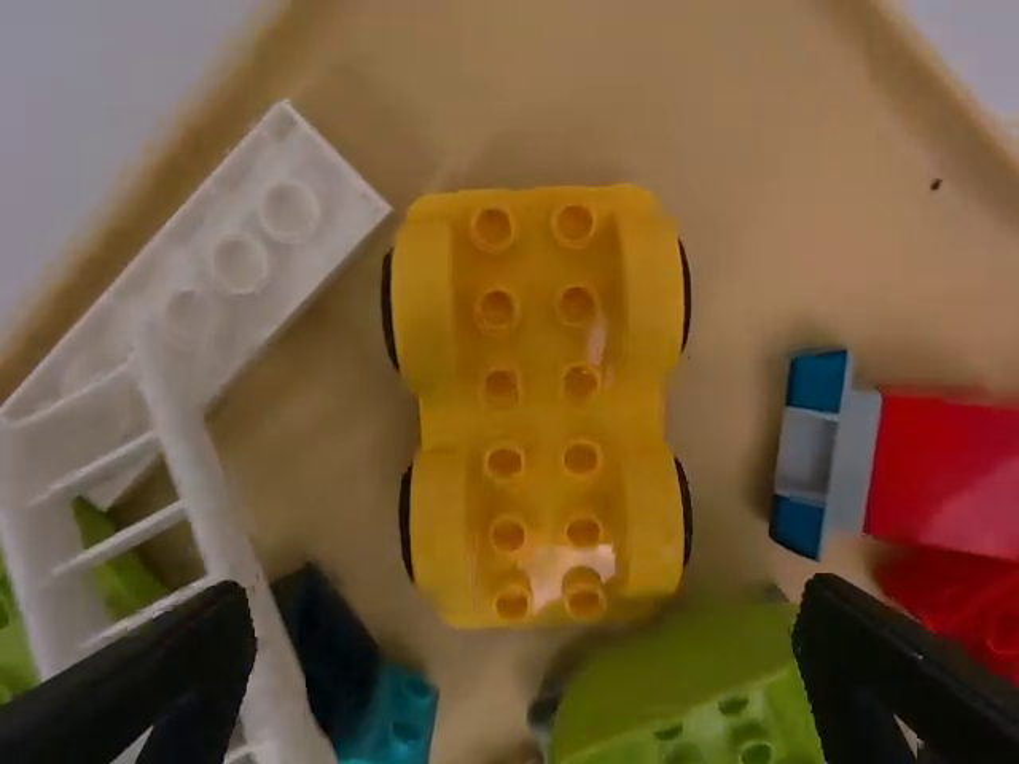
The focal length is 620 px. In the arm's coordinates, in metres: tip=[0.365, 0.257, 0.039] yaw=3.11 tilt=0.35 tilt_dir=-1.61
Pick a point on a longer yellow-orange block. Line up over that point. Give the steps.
Longer yellow-orange block: at (538, 301)
Spot straight below the gripper: (525, 541)
Offset right in the image ≈ 0.003 m
Offset up in the image ≈ 0.048 m
Image right, in the arm's axes = (cos(yaw), sin(yaw)) = (cos(3.11), sin(3.11)) = (-1.000, 0.032)
Image up, in the arm's axes = (-sin(yaw), cos(yaw)) = (-0.032, -1.000)
Move = offset right * image right + offset up * image up = 0.003 * (-1.000, 0.032) + 0.048 * (-0.032, -1.000) = (-0.005, -0.048) m
Goal = tip + move = (0.365, 0.257) + (-0.005, -0.048) = (0.360, 0.209) m
Length of the move = sqrt((-0.005)^2 + (-0.048)^2) = 0.048 m
Lined up before moving (within 0.02 m)? 0.048 >= 0.02, so no
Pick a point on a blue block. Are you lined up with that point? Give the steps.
Blue block: at (815, 385)
Spot straight below the gripper: (525, 541)
Offset right in the image ≈ 0.068 m
Offset up in the image ≈ 0.028 m
Image right, in the arm's axes = (cos(yaw), sin(yaw)) = (cos(3.11), sin(3.11)) = (-1.000, 0.032)
Image up, in the arm's axes = (-sin(yaw), cos(yaw)) = (-0.032, -1.000)
Move = offset right * image right + offset up * image up = 0.068 * (-1.000, 0.032) + 0.028 * (-0.032, -1.000) = (-0.069, -0.026) m
Goal = tip + move = (0.365, 0.257) + (-0.069, -0.026) = (0.296, 0.231) m
Length of the move = sqrt((-0.069)^2 + (-0.026)^2) = 0.074 m
Lined up (within 0.02 m)? 0.074 >= 0.02, so no
